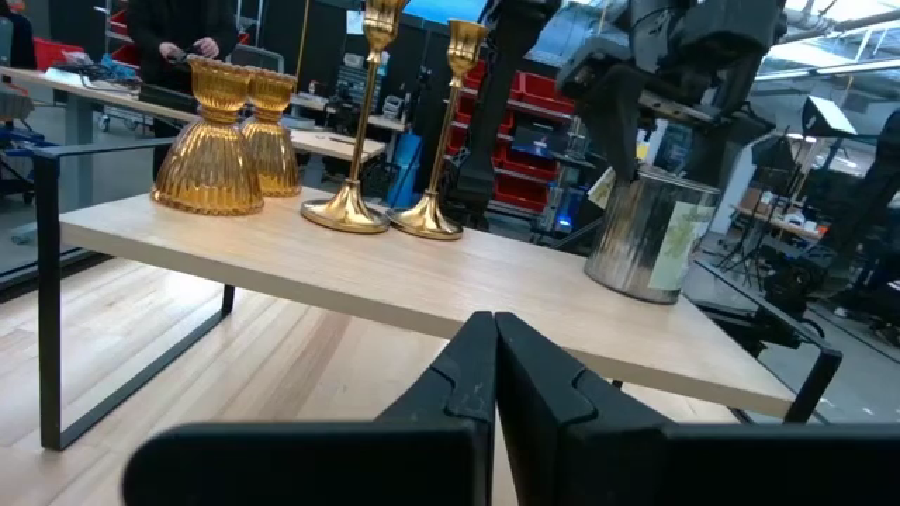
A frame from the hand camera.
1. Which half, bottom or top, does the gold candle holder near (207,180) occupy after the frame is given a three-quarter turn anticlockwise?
top
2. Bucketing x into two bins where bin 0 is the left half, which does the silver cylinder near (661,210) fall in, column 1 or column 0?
column 1
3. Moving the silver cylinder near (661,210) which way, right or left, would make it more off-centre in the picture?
right
